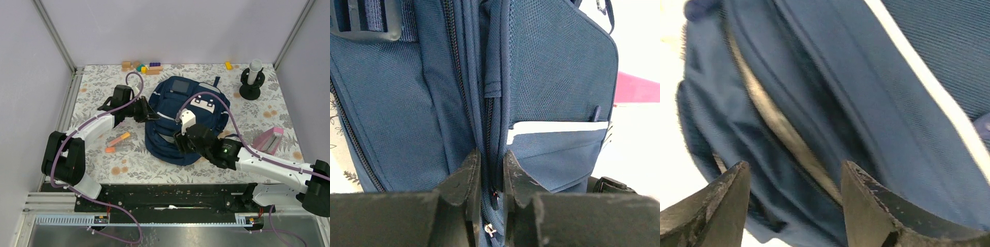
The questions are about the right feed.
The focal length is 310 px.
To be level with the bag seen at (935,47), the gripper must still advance 3 in.
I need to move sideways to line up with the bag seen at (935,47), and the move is 3 in to the right.
